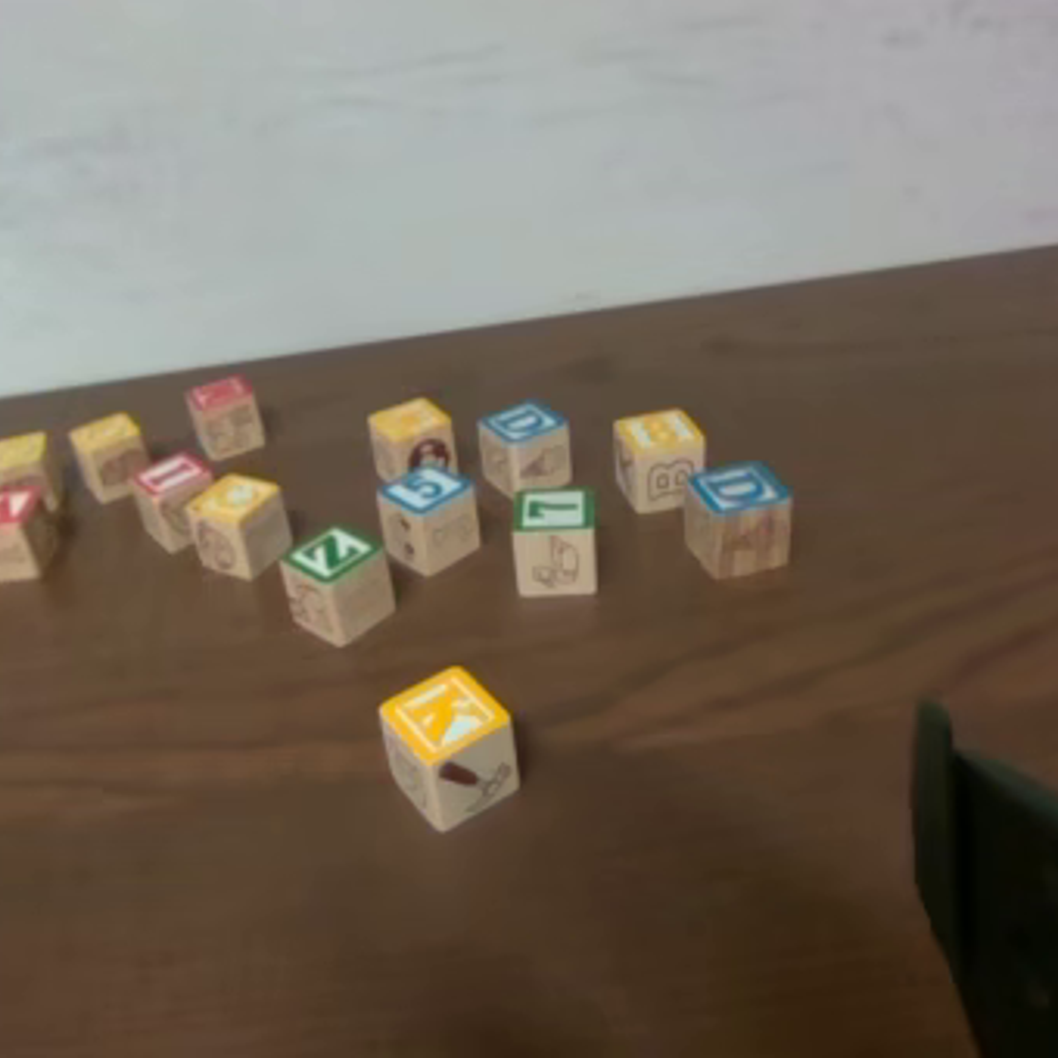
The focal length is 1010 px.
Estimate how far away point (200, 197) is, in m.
0.576
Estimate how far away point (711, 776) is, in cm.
30.5
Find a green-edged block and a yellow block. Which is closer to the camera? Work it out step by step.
Green-edged block: at (334, 549), depth ≈ 38.3 cm
Yellow block: at (446, 714), depth ≈ 30.2 cm
Compare the depths: 30.2 < 38.3
Answer: yellow block
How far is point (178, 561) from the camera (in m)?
0.449
